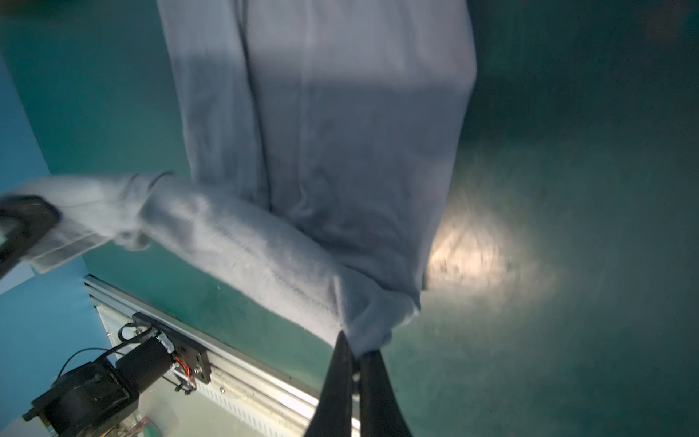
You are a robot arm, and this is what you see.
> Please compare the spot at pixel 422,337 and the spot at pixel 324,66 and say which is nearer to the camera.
The spot at pixel 324,66
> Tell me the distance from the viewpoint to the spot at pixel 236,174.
22.8 cm
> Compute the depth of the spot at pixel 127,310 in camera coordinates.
48.3 cm
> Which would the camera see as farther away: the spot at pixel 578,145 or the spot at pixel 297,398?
The spot at pixel 297,398
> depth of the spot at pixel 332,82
16.8 cm
